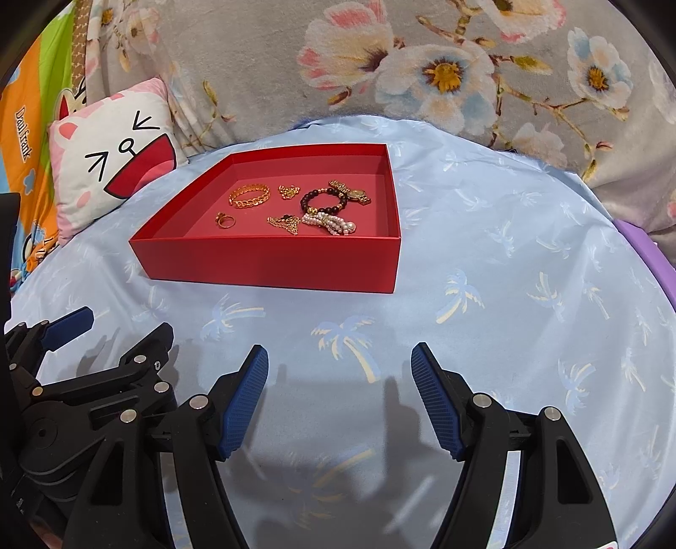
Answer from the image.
Tell me which of the spot at <266, 167> and the spot at <516, 379> is more distant from the lens. the spot at <266, 167>
Depth order question: does the spot at <151, 347> come after the spot at <318, 60> going away from the camera? no
Does the camera see the spot at <219, 187> at a greater distance than the spot at <511, 343>? yes
The spot at <391, 381> closer than 8.7 centimeters to the lens? no
In the actual world, the spot at <266, 167> is how far from the spot at <516, 379>? Round it. 41 centimeters
